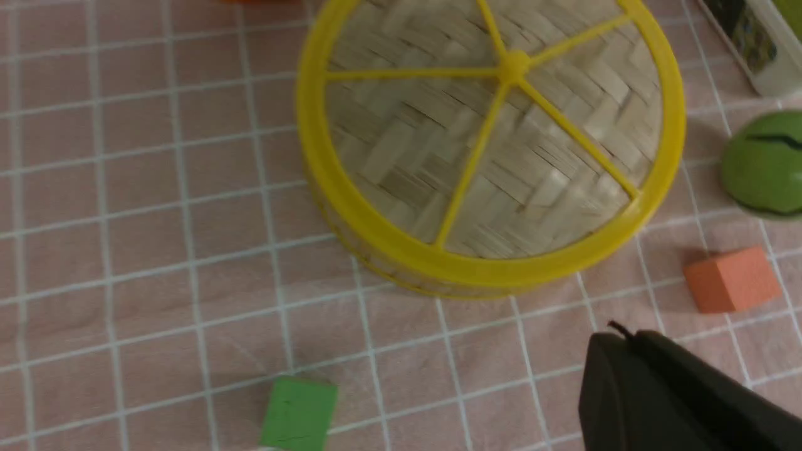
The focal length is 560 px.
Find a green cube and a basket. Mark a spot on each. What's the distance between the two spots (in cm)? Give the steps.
Green cube: at (302, 398), depth ≈ 31.9 cm
Basket: at (491, 108), depth ≈ 29.8 cm
Difference across the image ≈ 18.9 cm
Depth difference = 31.9 - 29.8 = 2.1 cm
Total distance = √(difference across the image² + depth difference²) = √(18.9² + 2.1²) = 19.0 cm
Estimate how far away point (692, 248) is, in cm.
40.2
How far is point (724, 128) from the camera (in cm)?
43.0
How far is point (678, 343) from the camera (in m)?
0.38
